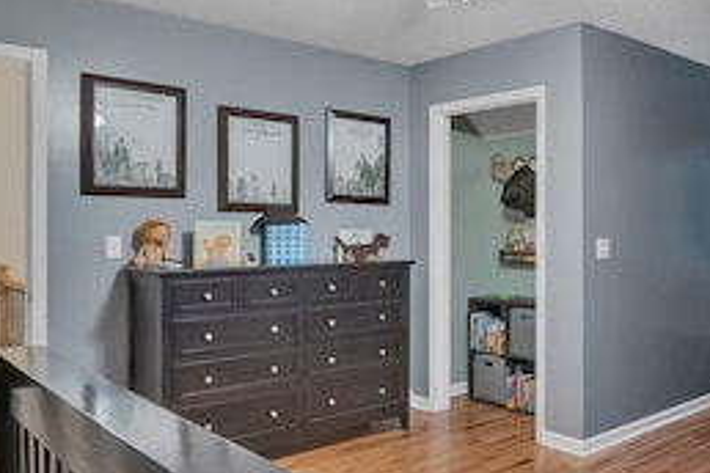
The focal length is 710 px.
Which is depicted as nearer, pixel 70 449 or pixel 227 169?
pixel 70 449

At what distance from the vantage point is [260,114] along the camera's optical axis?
13.7 ft

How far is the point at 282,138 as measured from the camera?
427 cm

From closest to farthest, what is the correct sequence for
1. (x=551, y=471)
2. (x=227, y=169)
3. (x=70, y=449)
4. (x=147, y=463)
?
(x=147, y=463) → (x=70, y=449) → (x=551, y=471) → (x=227, y=169)

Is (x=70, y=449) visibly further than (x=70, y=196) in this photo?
No

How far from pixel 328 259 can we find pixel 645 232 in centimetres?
190

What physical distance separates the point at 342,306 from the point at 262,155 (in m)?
0.97

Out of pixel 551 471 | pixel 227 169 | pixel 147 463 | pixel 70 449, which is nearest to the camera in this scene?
pixel 147 463

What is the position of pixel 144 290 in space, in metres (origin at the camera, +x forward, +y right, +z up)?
(3.69, -0.93, -0.25)

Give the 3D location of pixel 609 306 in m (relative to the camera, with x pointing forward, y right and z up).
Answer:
(3.74, 1.42, -0.39)

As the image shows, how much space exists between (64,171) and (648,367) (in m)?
3.19

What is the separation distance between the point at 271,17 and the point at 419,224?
1.58 meters

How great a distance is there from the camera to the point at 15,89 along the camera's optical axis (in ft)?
19.8

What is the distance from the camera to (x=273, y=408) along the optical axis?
377 cm

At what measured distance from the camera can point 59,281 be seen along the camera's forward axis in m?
3.64

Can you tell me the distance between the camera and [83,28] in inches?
145

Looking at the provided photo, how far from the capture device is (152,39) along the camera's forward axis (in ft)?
12.7

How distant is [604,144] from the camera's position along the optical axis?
3.73 meters

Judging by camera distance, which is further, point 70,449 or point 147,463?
point 70,449

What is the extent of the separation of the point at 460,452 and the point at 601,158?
5.74ft

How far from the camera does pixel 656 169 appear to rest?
401cm

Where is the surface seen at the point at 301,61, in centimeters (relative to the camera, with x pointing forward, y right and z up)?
(434, -26, 103)

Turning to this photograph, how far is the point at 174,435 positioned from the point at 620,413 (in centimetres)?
326
